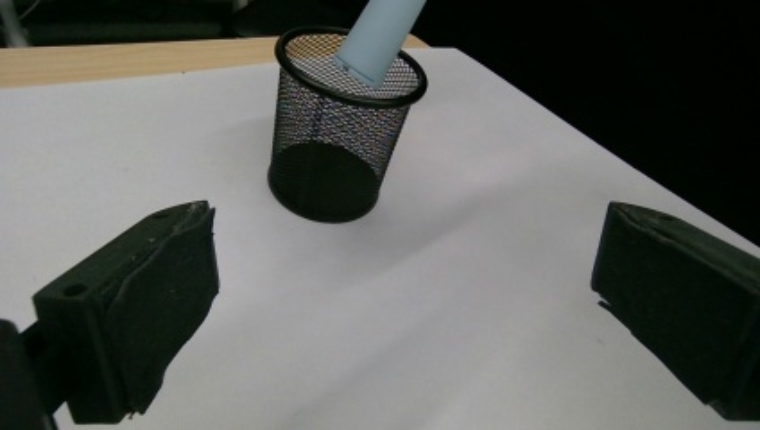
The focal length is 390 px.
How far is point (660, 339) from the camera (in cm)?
7.5
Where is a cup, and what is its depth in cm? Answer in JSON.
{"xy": [339, 117], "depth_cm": 21.0}
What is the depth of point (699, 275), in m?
0.067
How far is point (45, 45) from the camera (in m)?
1.364
